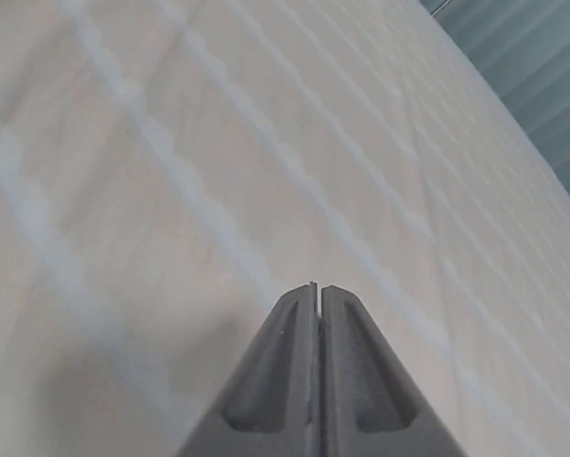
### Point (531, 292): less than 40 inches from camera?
Yep.

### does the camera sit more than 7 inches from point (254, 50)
Yep.

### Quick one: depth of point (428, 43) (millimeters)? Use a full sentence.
The distance between the lens and point (428, 43) is 625 millimeters.

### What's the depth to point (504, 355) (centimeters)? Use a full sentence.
From the lens, point (504, 355) is about 29.9 centimeters away.

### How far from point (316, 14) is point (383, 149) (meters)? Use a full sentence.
The actual distance between point (383, 149) and point (316, 14) is close to 0.194 meters.

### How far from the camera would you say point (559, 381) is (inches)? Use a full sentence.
The depth of point (559, 381) is 13.6 inches.

